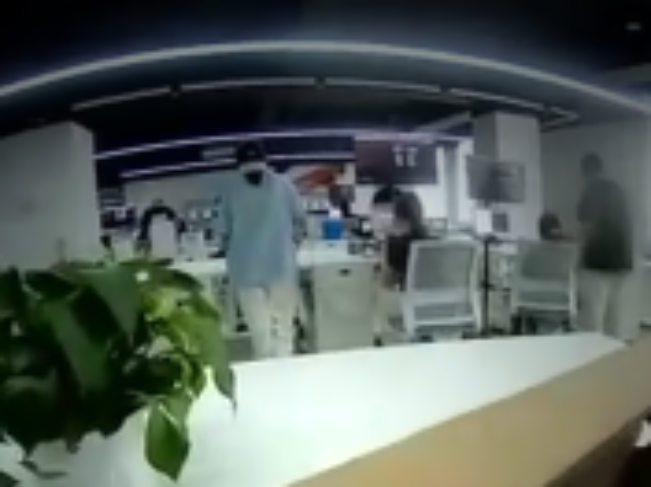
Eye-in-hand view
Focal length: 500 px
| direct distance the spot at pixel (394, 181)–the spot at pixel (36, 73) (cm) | 303 |
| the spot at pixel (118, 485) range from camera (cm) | 43 |
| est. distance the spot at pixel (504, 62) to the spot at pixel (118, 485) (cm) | 463 |
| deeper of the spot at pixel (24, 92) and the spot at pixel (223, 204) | spot at pixel (24, 92) |
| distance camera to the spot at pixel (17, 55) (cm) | 333 |
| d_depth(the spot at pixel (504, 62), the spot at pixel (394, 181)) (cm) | 83 |
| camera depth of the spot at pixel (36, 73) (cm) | 351 |
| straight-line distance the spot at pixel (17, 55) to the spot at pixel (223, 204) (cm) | 246 |
